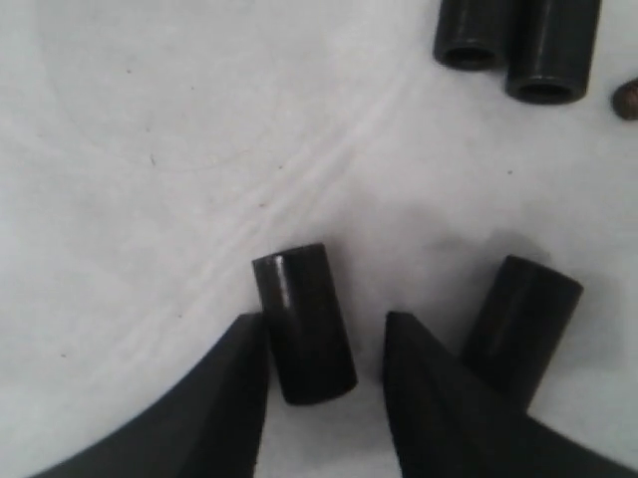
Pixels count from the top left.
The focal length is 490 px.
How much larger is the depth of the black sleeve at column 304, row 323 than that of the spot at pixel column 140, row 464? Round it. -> About 5cm.
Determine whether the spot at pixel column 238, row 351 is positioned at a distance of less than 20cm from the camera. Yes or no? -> Yes.
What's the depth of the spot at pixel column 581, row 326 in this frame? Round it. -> About 12cm.
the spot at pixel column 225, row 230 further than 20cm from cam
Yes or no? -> No.
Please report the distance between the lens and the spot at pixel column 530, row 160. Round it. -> About 12cm.
